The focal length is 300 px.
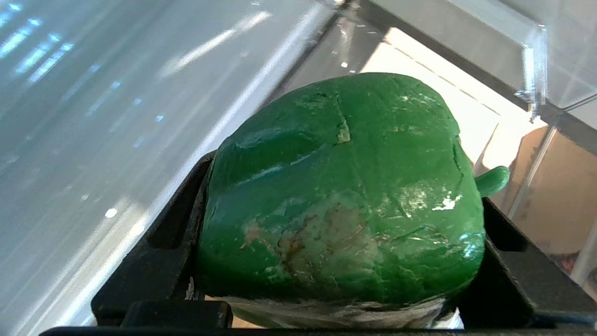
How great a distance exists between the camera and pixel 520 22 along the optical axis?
243mm

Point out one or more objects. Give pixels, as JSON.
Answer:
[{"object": "glossy green bell pepper", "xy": [343, 196]}]
